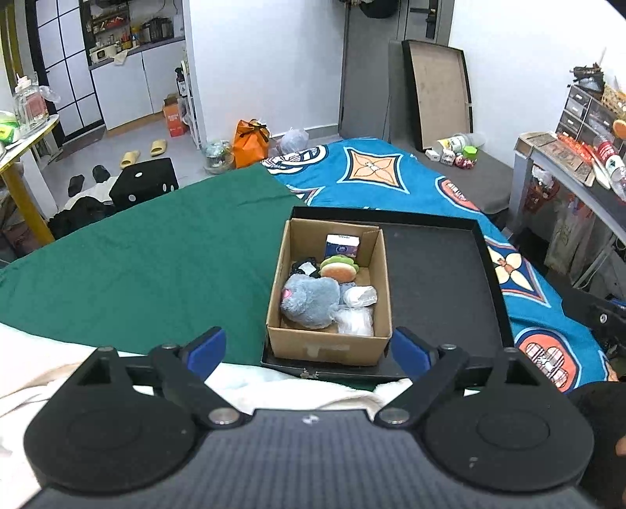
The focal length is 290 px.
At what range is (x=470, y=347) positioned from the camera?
403 mm

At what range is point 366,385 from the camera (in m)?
0.357

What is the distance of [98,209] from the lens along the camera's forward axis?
3.478 ft

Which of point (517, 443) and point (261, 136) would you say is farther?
point (261, 136)

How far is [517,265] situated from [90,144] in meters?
3.073

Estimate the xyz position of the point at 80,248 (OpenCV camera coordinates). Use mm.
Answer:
(-553, -30, 544)

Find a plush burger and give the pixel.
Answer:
(339, 268)

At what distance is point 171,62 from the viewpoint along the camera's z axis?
1.816 m

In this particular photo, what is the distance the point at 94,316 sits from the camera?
0.435 m

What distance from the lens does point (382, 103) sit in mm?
1370

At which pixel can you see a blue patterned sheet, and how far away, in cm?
(391, 176), 70.8 cm

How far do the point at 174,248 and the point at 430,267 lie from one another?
1.653 feet

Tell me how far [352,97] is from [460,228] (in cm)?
137.7

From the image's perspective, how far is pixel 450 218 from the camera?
0.552m

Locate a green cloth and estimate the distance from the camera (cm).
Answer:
[157, 266], 51.9 cm

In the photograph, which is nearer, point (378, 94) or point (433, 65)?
point (433, 65)

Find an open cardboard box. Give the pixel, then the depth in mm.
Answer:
[329,347], 340 mm

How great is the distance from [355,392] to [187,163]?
167.2cm

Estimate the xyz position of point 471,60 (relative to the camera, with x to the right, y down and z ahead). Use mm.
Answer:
(632, -780, 800)

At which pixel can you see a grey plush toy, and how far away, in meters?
[311, 300], 0.380 meters

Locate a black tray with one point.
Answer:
(438, 282)

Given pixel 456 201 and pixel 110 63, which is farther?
pixel 110 63

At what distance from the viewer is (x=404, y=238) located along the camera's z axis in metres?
0.553
